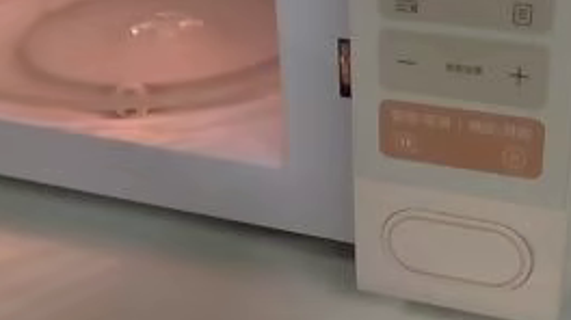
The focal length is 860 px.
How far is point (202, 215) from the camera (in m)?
0.411
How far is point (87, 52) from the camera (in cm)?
46.8
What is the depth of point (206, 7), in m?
0.534
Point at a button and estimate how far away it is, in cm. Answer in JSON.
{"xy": [459, 249], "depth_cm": 31.5}
